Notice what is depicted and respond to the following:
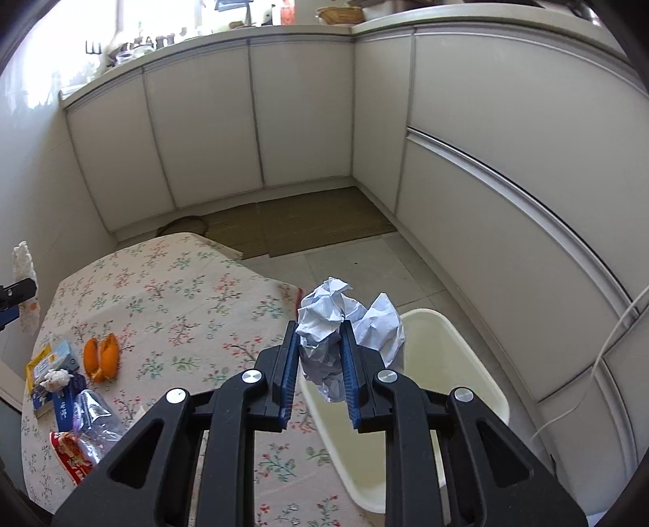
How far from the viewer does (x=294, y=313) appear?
43.8 cm

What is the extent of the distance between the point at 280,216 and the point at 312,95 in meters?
0.518

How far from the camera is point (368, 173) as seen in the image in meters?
0.939

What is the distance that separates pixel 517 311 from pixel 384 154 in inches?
25.54

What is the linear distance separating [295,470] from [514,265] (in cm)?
50.5

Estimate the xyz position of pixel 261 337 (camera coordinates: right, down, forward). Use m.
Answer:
(-0.076, 0.092, 0.318)

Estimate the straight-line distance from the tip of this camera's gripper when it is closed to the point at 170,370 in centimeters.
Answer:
27.0

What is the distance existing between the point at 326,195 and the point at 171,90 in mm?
821

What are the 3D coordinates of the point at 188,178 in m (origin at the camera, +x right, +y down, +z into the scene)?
(-0.535, -0.367, 0.874)

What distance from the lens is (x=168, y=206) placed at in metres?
0.924

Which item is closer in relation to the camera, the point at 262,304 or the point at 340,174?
the point at 262,304

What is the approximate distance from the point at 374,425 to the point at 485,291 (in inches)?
22.16

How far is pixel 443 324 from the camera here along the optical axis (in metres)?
0.320

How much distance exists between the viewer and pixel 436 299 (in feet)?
2.225

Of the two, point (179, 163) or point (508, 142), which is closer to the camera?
point (508, 142)

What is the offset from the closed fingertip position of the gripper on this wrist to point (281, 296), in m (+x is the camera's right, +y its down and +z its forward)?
(-0.062, 0.010, 0.269)

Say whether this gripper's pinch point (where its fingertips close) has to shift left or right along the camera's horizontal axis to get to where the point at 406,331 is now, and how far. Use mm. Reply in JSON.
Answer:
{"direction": "right", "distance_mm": 125}

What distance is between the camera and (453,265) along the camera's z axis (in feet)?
1.950

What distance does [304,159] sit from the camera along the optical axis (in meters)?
0.990

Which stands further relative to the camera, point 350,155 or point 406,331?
point 350,155

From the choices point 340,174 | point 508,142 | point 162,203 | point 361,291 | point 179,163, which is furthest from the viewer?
point 340,174

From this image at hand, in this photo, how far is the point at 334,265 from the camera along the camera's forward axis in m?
0.795

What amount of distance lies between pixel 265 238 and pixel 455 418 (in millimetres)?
890

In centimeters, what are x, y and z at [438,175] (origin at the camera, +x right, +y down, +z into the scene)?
(30.3, -23.7, 55.6)

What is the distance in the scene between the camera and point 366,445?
13.85 inches

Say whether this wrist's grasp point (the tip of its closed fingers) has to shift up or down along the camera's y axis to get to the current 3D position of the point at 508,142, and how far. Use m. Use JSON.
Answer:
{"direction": "up", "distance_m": 0.270}

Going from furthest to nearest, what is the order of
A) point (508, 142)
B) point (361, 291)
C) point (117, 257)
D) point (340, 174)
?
point (340, 174), point (361, 291), point (117, 257), point (508, 142)
